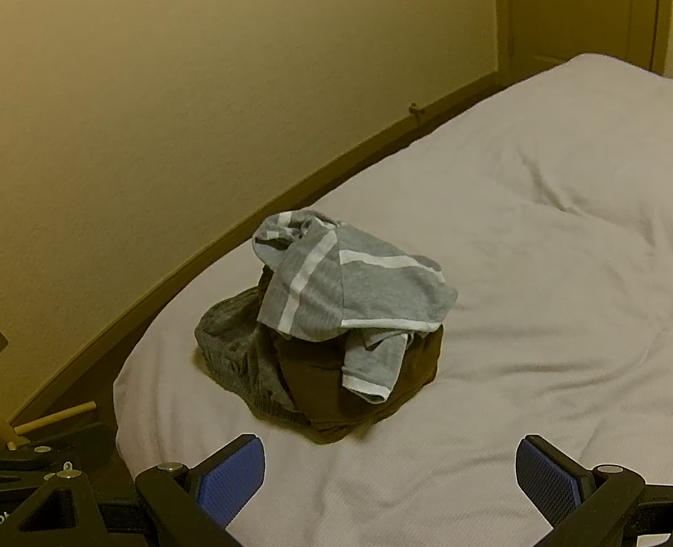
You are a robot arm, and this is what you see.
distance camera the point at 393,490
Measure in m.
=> approximately 0.463 m
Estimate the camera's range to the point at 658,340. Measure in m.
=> approximately 0.509 m
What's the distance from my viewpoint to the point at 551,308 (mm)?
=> approximately 585 mm
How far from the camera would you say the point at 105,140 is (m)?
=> approximately 1.785 m
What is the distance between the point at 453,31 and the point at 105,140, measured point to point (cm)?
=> approximately 240.1 cm
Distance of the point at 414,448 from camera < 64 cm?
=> yes
